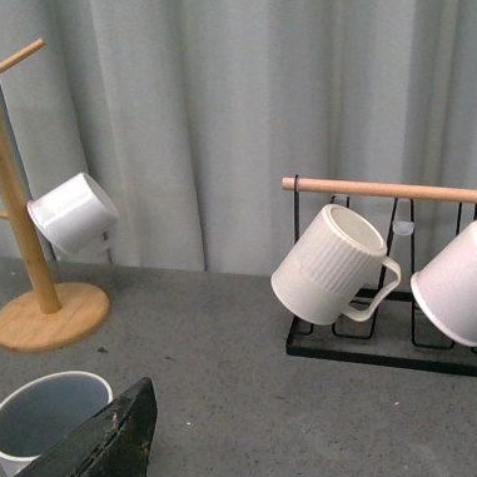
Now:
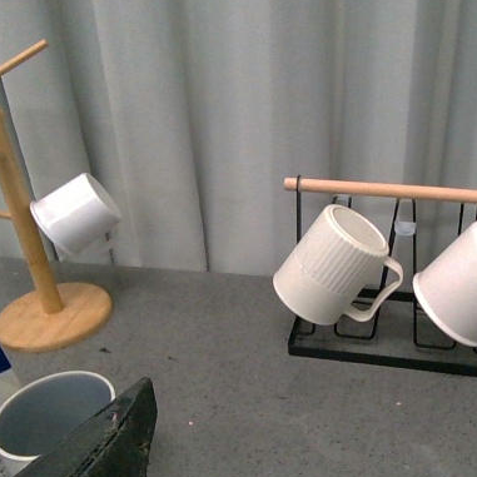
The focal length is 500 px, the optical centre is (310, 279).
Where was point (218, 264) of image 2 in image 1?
[216, 264]
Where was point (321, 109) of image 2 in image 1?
[319, 109]
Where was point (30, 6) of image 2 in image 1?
[27, 5]
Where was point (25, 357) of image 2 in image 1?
[22, 357]
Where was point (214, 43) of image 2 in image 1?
[212, 42]
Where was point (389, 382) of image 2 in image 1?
[388, 382]
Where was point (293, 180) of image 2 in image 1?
[291, 180]
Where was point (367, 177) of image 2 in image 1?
[365, 176]
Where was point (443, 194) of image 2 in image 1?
[441, 194]
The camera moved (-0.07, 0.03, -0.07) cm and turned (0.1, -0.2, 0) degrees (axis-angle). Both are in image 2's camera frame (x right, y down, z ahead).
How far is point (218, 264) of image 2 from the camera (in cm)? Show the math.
Match in image 1: (216, 264)
Lens distortion: small
Without the rotation = (216, 264) rotated by (-0.1, 0.2, 0) degrees = (218, 265)
Shift in y = 265 − 264 = 1 px, too small to triangulate
Depth ≈ 70.8 cm
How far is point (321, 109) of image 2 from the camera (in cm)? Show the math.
Match in image 1: (319, 109)
Lens distortion: small
Without the rotation = (319, 109) rotated by (-0.1, 0.2, 0) degrees = (321, 110)
Shift in y = 110 − 109 = 1 px, too small to triangulate
Depth ≈ 57.5 cm
